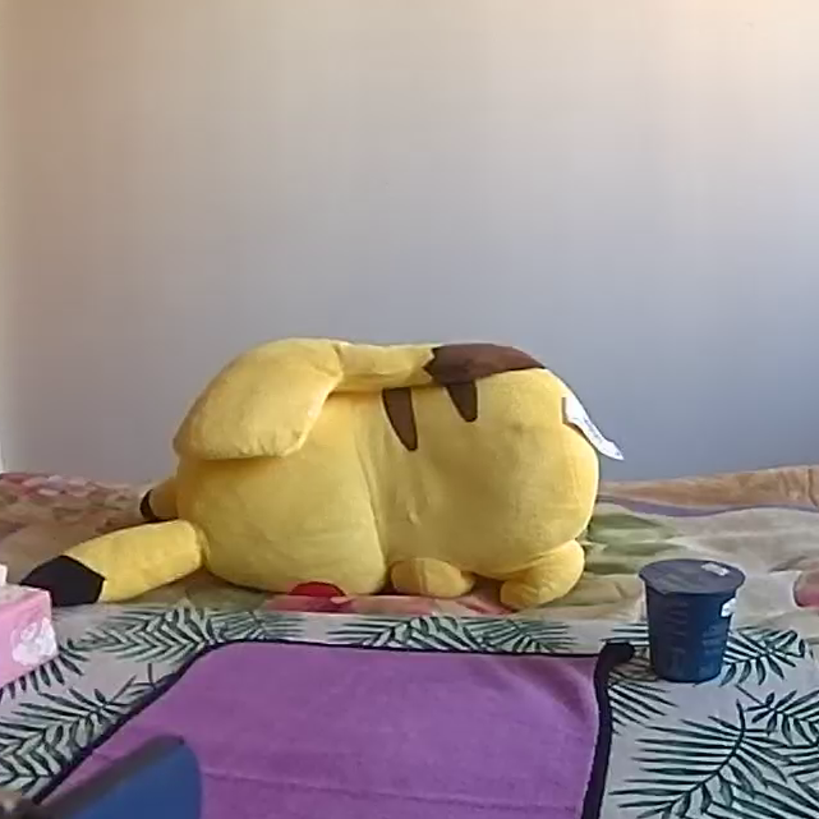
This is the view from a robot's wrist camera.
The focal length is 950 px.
Prompt: If x runs from the photo's left edge rightward, is the yellow plush toy's x minus the dark cup's x negative?
Response: Yes

Prompt: If x were measured rightward from the left edge, which of the dark cup and the image centre would have the higher x, the object or the centre?
Response: The object

